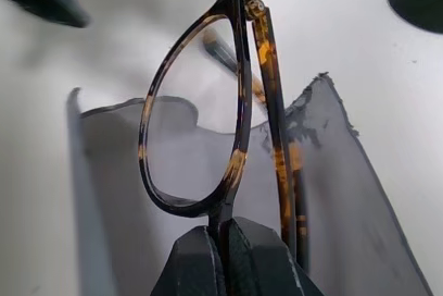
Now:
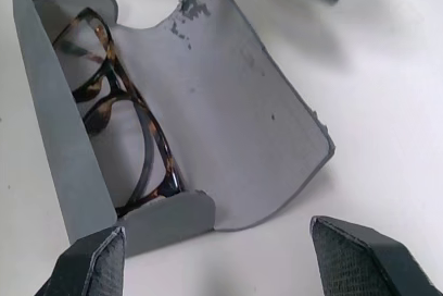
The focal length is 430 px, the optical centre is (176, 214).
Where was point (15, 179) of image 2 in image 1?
out of view
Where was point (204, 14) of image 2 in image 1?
[306, 126]
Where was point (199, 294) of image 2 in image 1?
out of view
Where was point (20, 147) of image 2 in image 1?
out of view
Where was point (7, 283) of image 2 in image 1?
out of view
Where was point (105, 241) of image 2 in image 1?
on the gripper
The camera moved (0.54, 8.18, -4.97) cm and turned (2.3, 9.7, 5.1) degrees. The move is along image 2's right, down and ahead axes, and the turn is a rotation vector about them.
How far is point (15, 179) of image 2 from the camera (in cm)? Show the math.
Match in image 1: out of view, so can't triangulate
Estimated depth ≈ 19.2 cm
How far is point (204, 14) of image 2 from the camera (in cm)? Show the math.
Match in image 1: (306, 126)
Lens distortion: small
Corrected for the turn = (306, 126) rotated by (-2.3, -9.7, -5.1) degrees = (222, 139)
Disparity in y = 139 - 14 = 125 px
Pixels from centre = 139 - 214 = -75 px
Depth = (focal length × move down - pixels from centre × move ahead) / disparity = (430 × 8.18 - (-75) × (-4.97)) / 125 = (3517.4 - 372.75) / 125 = 3144.65 / 125 = 25.2 cm
